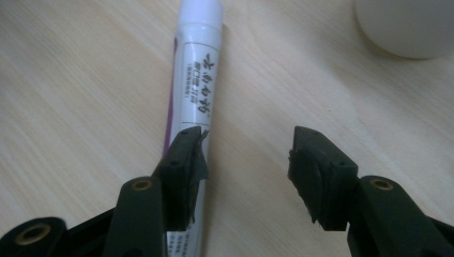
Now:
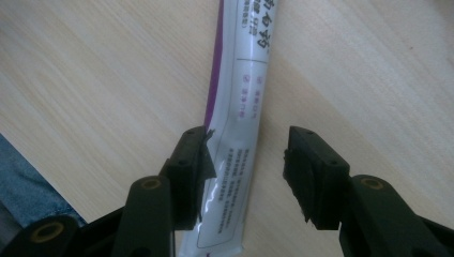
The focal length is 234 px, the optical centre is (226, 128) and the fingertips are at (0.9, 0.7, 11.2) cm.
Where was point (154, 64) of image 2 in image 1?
[117, 128]
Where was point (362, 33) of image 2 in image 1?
[290, 100]
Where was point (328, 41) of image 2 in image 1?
[264, 106]
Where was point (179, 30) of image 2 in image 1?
[140, 99]
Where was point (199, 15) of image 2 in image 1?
[158, 87]
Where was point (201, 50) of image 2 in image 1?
[158, 115]
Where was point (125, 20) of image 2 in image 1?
[94, 91]
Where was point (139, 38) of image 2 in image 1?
[105, 105]
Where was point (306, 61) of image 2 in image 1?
[248, 123]
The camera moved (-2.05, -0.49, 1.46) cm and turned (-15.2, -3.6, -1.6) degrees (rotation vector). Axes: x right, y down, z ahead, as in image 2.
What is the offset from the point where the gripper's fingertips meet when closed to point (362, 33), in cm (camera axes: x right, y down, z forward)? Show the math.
In image 1: (290, 100)
Lens distortion: small
With the camera's turn undone = (290, 100) rotated by (15.2, 3.6, 1.6) degrees = (313, 34)
Disparity in x = 313 - 362 = -49 px
Pixels from centre = 313 - 226 = 87 px
Depth = (focal length * move right - pixels from centre * move ahead) / disparity = (234 * (-2.05) - 87 * 1.46) / (-49) = (-479.7 - 127.02) / (-49) = -606.72 / (-49) = 12.4 cm
Right of the camera = (x - centre x) * depth / focal length = (362 - 226) * 12.4 / 234 = 7.2 cm
Down from the camera = (y - centre y) * depth / focal length = (33 - 128) * 12.4 / 234 = -5.0 cm
From the fingertips = (right, down, depth) - fingertips = (7.2, -5.0, 12.4) - (0.9, 0.7, 11.2) = (6.3, -5.7, 1.2) cm
Between the fingers? no
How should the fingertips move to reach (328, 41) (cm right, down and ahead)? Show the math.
In image 1: (264, 106)
Lens distortion: small
With the camera's turn undone = (264, 106) rotated by (15.2, 3.6, 1.6) degrees = (284, 41)
Disparity in x = 284 - 328 = -44 px
Pixels from centre = 284 - 226 = 58 px
Depth = (focal length * move right - pixels from centre * move ahead) / disparity = (234 * (-2.05) - 58 * 1.46) / (-44) = (-479.7 - 84.68) / (-44) = -564.38 / (-44) = 12.8 cm
Right of the camera = (x - centre x) * depth / focal length = (328 - 226) * 12.8 / 234 = 5.6 cm
Down from the camera = (y - centre y) * depth / focal length = (41 - 128) * 12.8 / 234 = -4.8 cm
From the fingertips = (right, down, depth) - fingertips = (5.6, -4.8, 12.8) - (0.9, 0.7, 11.2) = (4.7, -5.5, 1.6) cm
Between the fingers? no
